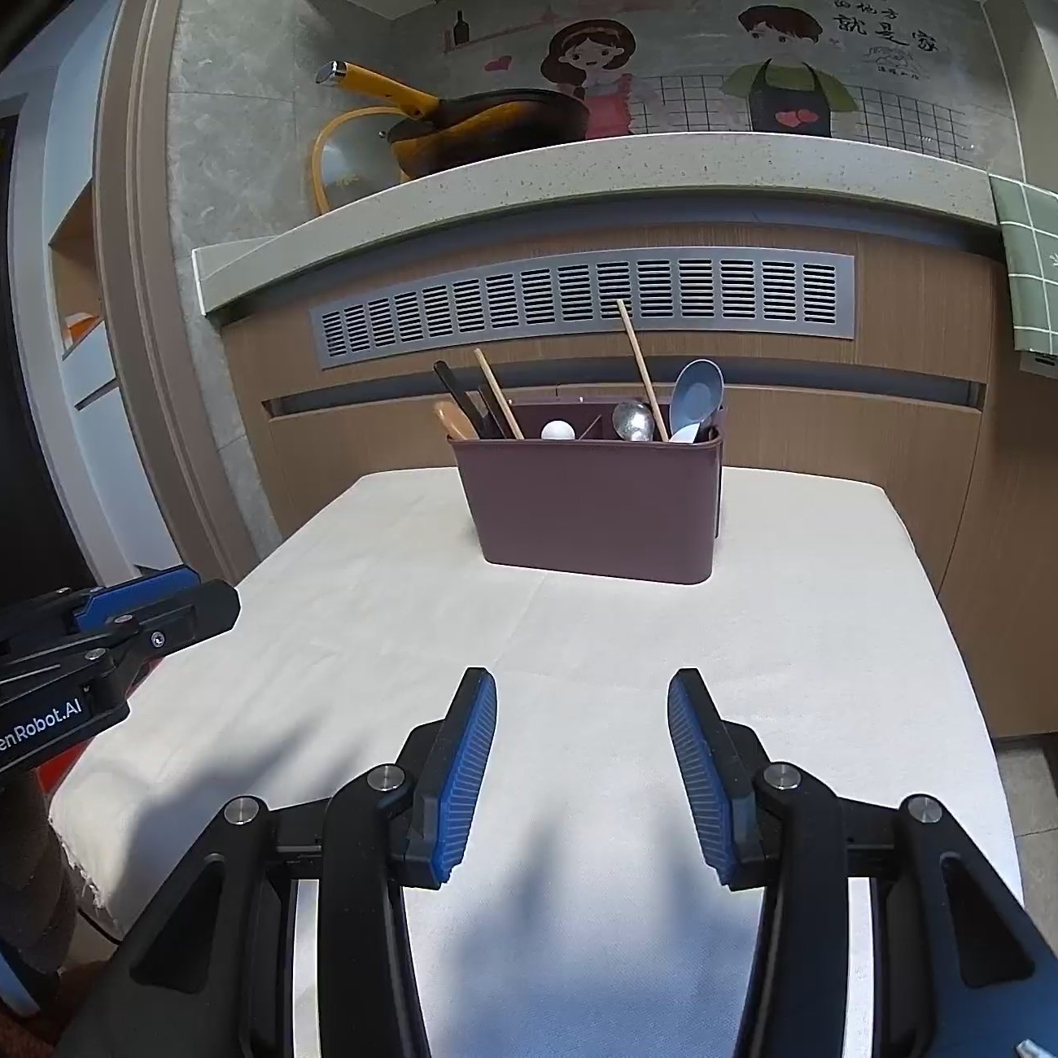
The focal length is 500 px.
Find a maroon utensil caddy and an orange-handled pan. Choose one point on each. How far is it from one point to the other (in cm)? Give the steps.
Maroon utensil caddy: pixel (602, 504), depth ≈ 32.3 cm
Orange-handled pan: pixel (443, 133), depth ≈ 47.5 cm
Gap across the image ≈ 56.1 cm
Depth gap = 47.5 - 32.3 = 15.2 cm
Distance = √(gap across the image² + depth gap²) = √(56.1² + 15.2²) = 58.1 cm
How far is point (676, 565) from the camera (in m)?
0.333
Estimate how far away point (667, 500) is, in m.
0.307
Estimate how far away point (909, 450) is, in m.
0.409
